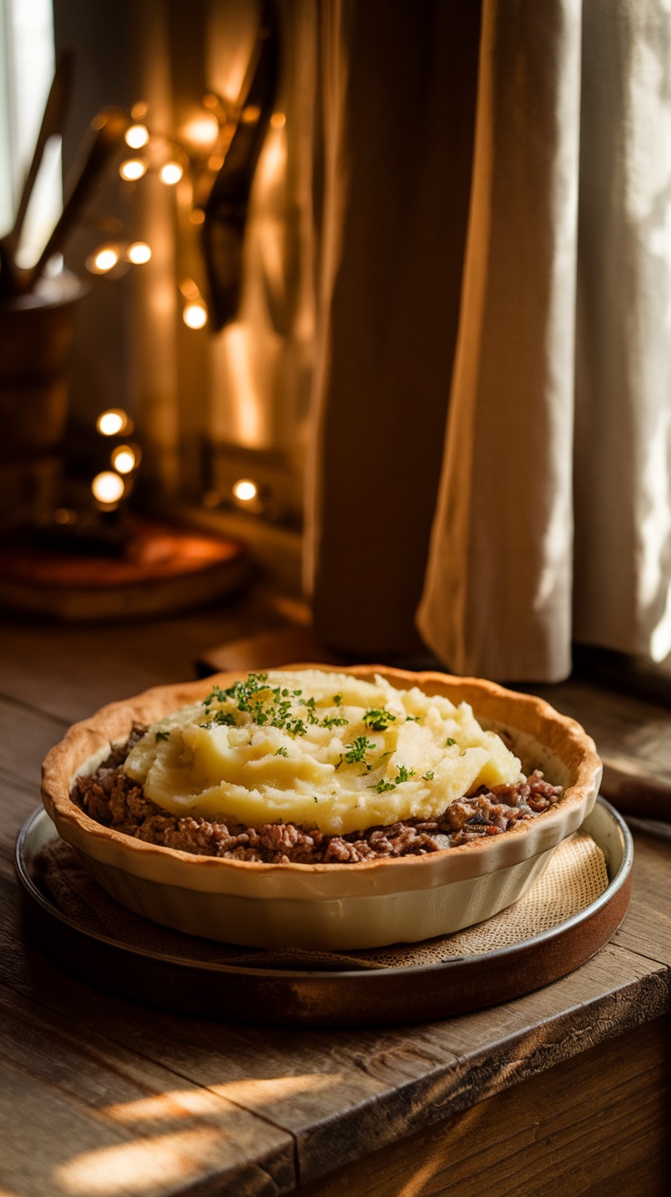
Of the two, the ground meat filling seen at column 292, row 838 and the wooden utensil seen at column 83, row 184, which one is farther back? The wooden utensil is farther.
